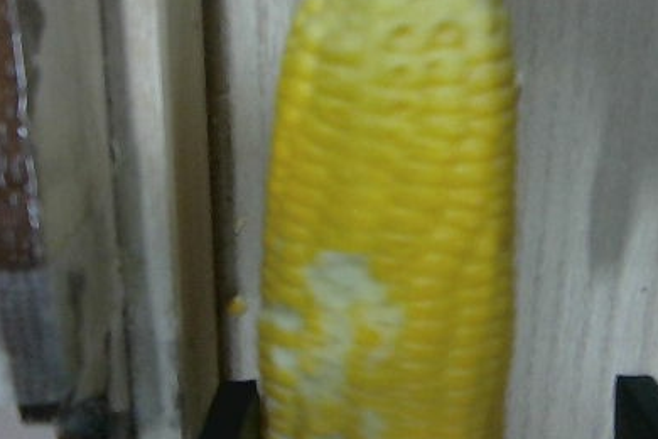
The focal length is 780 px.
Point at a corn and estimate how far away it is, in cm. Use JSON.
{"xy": [393, 232], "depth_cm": 12.2}
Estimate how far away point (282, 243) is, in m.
0.129
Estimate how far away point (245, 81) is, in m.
0.208
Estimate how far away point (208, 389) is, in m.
0.195
